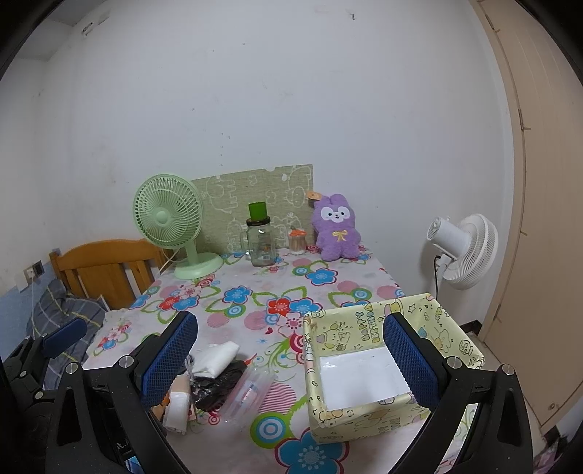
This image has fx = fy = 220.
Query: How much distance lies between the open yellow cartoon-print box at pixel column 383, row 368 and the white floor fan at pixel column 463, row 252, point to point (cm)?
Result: 59.8 cm.
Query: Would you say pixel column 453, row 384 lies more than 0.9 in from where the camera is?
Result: Yes.
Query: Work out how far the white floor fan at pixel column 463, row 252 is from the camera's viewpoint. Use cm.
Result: 61.2 cm.
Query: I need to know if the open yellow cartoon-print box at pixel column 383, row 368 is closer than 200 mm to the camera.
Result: No.
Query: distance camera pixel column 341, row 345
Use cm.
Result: 30.9 cm.
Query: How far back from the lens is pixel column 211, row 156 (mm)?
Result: 691 mm.
